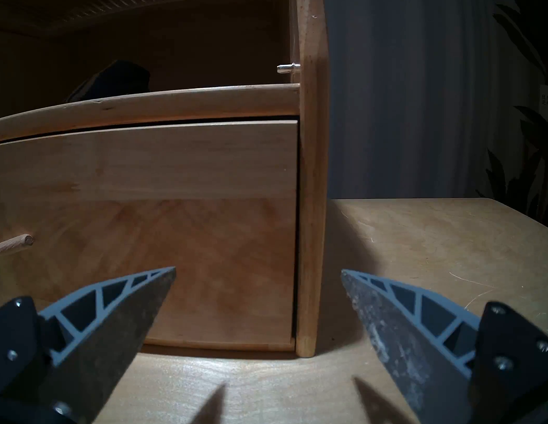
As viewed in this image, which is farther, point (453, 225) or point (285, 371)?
point (453, 225)

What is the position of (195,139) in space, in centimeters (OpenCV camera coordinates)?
(-3.7, -3.5, 11.7)

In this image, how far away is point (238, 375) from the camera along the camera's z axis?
0.515 ft

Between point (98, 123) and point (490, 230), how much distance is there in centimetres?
48.0

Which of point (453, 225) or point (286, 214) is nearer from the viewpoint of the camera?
point (286, 214)

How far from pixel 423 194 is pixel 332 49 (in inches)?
28.34

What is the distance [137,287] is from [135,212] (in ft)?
0.209

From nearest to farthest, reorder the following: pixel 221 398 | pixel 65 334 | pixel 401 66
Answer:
1. pixel 65 334
2. pixel 221 398
3. pixel 401 66

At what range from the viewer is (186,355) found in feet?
0.556

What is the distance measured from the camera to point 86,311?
0.068 m

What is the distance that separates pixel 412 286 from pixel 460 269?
0.784 ft

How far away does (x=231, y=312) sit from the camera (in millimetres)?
156

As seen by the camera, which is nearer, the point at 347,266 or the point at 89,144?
the point at 89,144

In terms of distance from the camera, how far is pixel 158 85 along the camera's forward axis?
1.427ft

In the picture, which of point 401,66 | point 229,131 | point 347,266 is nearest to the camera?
point 229,131

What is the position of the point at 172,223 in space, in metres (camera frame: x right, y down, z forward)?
(-0.054, 0.006, 0.133)

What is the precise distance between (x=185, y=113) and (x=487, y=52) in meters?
1.400

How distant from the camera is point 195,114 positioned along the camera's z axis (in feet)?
0.379

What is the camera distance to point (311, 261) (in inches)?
5.62

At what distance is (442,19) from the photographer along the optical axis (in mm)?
851

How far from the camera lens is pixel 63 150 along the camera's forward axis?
0.382 feet

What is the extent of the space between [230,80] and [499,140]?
1267 millimetres

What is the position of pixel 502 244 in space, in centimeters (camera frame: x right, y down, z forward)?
(30.6, 4.6, 30.5)
